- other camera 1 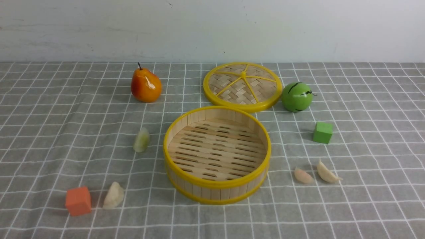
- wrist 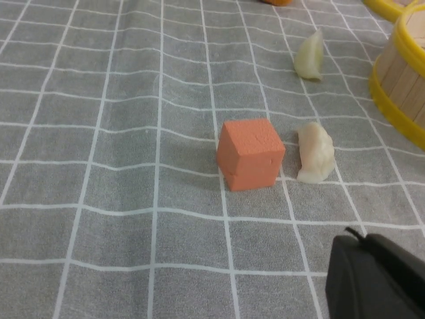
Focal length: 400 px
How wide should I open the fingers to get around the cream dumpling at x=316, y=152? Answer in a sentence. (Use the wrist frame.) The width across the cream dumpling at x=316, y=152 works out to 27 millimeters.
